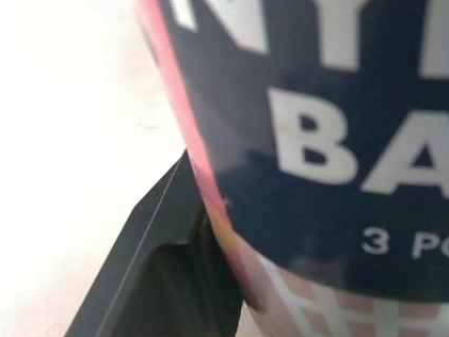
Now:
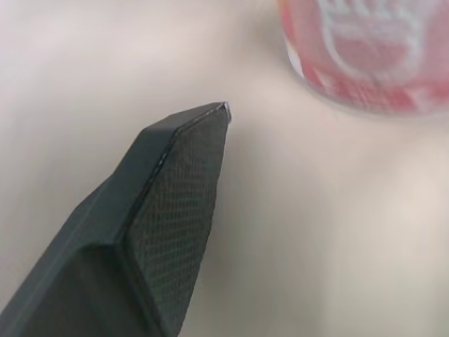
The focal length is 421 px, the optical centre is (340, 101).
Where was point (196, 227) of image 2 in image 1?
on the gripper
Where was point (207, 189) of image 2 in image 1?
on the gripper
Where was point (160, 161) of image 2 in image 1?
on the gripper
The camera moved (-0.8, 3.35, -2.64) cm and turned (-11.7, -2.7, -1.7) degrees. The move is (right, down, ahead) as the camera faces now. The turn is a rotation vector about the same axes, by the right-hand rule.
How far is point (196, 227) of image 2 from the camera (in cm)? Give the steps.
Match in image 1: it moves with the camera, so can't triangulate
Depth by eye ~ 7.7 cm
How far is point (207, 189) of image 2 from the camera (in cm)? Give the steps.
Match in image 1: it moves with the camera, so can't triangulate
Depth by eye ~ 8.2 cm
